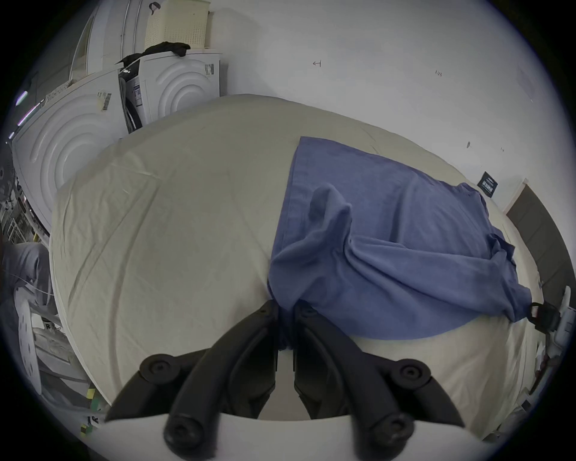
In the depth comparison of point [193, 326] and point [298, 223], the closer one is point [193, 326].
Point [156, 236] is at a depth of 14.9 cm.
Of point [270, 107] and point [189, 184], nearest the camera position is point [189, 184].
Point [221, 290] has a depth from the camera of 12.7 cm.
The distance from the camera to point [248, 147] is 28.6 cm.
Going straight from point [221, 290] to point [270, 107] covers 69.8 cm.
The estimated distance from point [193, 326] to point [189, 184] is 18.3 cm.
